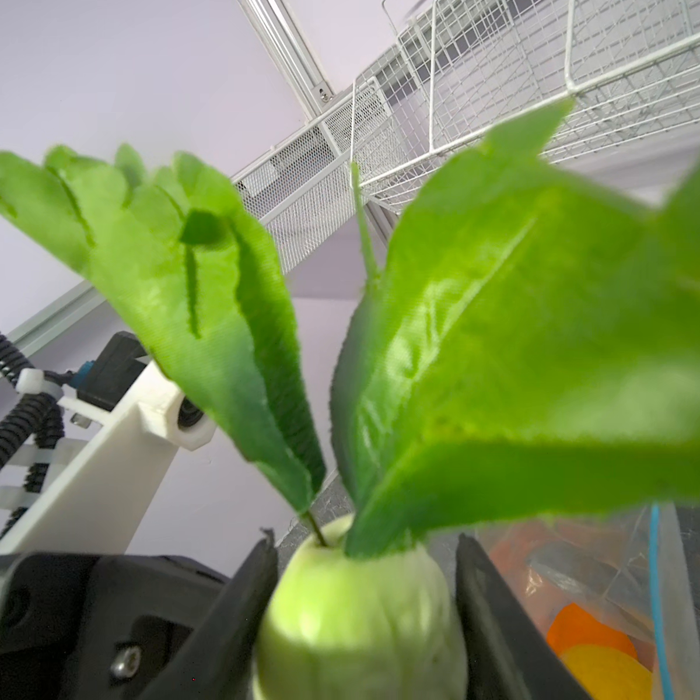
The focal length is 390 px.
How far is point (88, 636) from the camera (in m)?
0.110
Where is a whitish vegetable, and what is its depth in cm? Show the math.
Location: (360, 625)
Edges: (268, 608), (454, 608)
Size in pixels = 454 − 268 = 186 px
Actual size ≈ 3.4 cm
Depth = focal length × actual size ÷ size in pixels = 390 × 3.4 ÷ 186 = 7.1 cm
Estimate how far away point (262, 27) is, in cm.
54.6
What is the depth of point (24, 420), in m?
0.143
